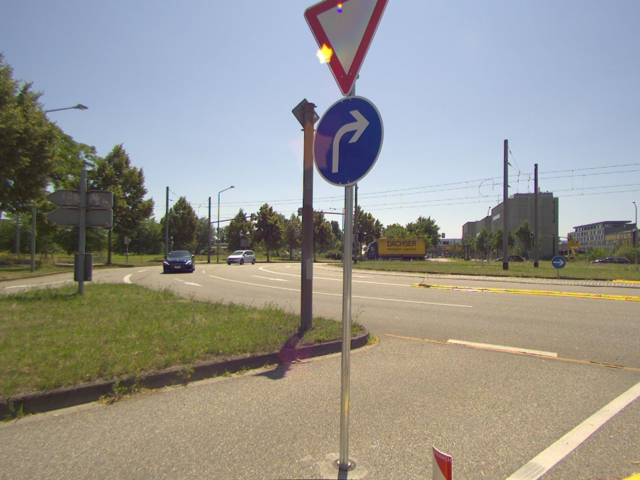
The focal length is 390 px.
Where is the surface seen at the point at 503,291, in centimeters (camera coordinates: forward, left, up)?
(1311, -611, -162)

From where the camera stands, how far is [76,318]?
7.30 metres

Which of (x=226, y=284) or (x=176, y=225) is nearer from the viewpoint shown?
(x=226, y=284)

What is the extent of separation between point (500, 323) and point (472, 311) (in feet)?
5.39

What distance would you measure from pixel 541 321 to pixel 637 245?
74440 millimetres

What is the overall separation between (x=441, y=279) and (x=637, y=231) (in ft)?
219

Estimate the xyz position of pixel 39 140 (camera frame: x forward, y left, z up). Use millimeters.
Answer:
(18976, 13503, 4631)

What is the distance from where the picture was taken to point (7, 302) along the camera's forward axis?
9.01 metres

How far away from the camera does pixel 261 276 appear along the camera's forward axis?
1964 centimetres

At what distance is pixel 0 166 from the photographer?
1815cm

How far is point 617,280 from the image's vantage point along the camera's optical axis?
16130 millimetres

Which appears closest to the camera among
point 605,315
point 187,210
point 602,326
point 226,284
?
point 602,326

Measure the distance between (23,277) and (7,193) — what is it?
4.40 metres

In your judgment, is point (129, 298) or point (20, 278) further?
point (20, 278)

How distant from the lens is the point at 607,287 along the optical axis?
14579mm

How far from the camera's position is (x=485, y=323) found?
25.5 feet

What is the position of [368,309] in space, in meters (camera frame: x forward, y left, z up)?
(9.74, -1.19, -1.64)

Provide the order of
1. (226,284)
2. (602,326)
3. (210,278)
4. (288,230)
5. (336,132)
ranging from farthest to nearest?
1. (288,230)
2. (210,278)
3. (226,284)
4. (602,326)
5. (336,132)

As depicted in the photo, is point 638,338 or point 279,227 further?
point 279,227

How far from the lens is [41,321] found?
6860 millimetres

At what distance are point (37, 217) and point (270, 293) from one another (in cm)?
1969

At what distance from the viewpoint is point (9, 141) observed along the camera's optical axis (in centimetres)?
1750

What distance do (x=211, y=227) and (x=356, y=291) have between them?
43.3 meters
